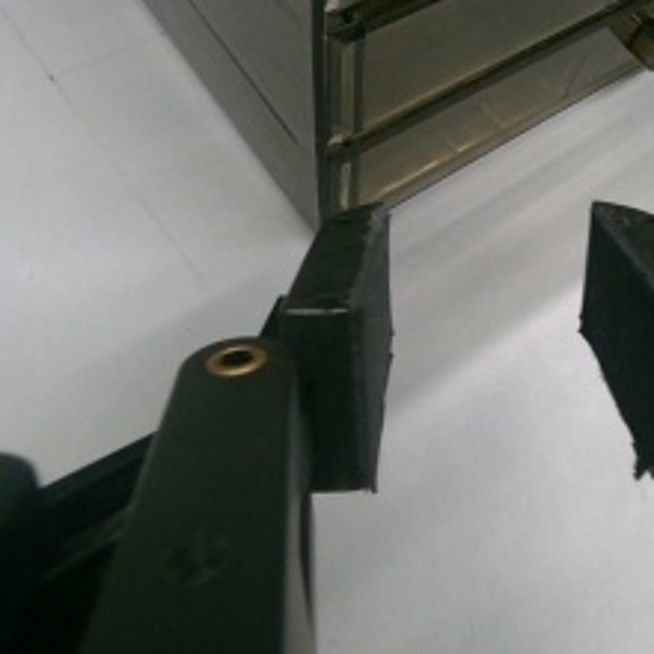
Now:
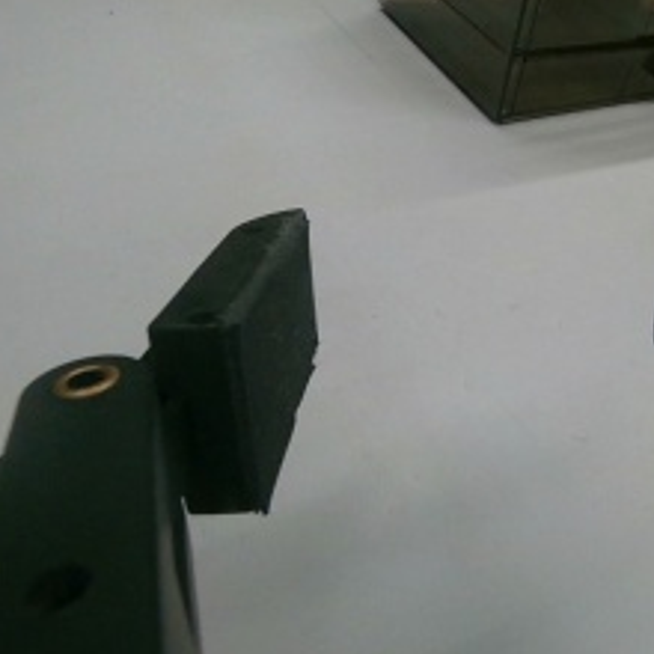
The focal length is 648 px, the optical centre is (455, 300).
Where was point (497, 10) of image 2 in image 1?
[267, 57]
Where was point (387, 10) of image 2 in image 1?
out of view
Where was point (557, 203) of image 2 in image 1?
[449, 463]
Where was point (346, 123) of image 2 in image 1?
[2, 332]
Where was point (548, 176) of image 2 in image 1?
[431, 381]
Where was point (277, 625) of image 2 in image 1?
out of view
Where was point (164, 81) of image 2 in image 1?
out of view
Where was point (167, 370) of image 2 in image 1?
on the gripper
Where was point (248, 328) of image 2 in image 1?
on the gripper
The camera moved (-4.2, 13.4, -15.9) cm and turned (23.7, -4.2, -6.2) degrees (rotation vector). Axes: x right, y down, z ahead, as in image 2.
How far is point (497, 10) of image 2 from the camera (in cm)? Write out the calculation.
Same point in image 1: (267, 57)
Lens distortion: small
Without the rotation = (267, 57) rotated by (-23.7, 4.2, 6.2) degrees = (340, 322)
Disparity in y = 322 - 10 = 312 px
Pixels from centre = 322 - 300 = 22 px
Depth = (focal length * move down - pixels from centre * move ahead) / disparity = (648 * 13.4 - 22 * (-15.9)) / 312 = (8683.2 - (-349.8)) / 312 = 9033 / 312 = 29.0 cm
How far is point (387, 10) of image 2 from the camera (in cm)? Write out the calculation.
Same point in image 1: out of view, so can't triangulate
Depth ~ 37.3 cm
